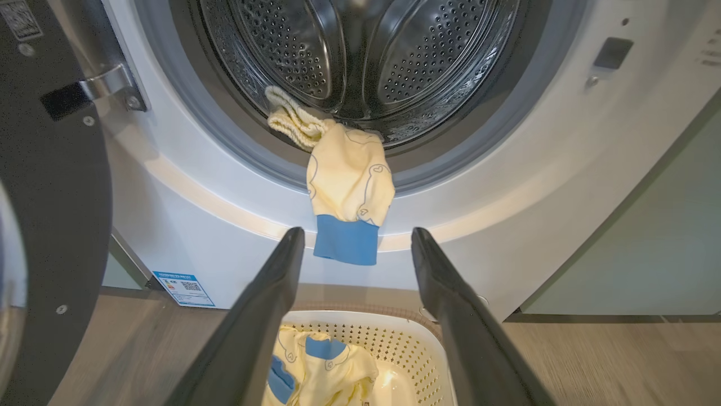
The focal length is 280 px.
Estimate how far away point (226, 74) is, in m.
0.285
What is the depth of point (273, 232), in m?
0.348
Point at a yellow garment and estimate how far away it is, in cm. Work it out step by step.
Location: (331, 368)
Endpoints: (282, 367), (373, 383)
Span in the image = √((373 - 282)² + (383 - 367)²) = 92 px
Actual span ≈ 13.7 cm
Distance from the camera = focal length · actual span / span in the image = 280 · 13.7 / 92 = 41.7 cm
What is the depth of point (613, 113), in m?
0.226
